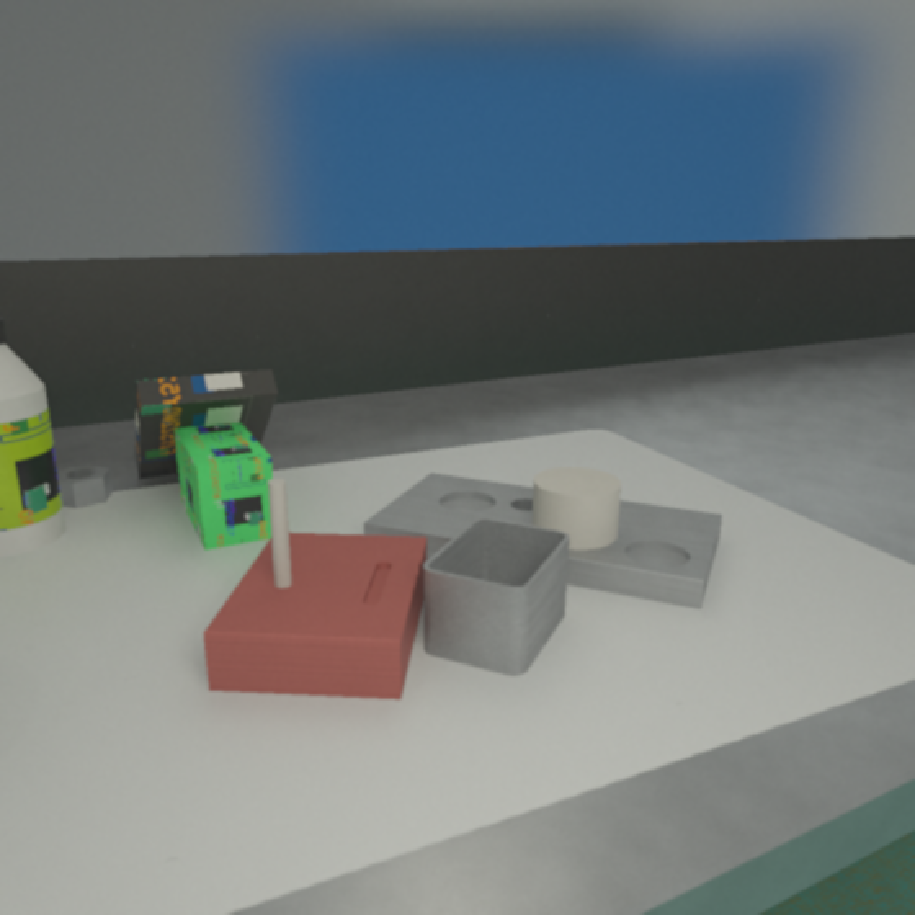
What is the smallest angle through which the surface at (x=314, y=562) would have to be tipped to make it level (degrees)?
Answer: 0
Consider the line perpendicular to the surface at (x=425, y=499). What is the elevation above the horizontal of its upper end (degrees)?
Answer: 90
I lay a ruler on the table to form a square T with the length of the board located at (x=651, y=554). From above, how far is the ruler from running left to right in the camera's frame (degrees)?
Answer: 68
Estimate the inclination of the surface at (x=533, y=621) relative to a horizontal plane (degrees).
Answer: 90
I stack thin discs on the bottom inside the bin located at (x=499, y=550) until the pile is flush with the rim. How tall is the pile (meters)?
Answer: 0.039
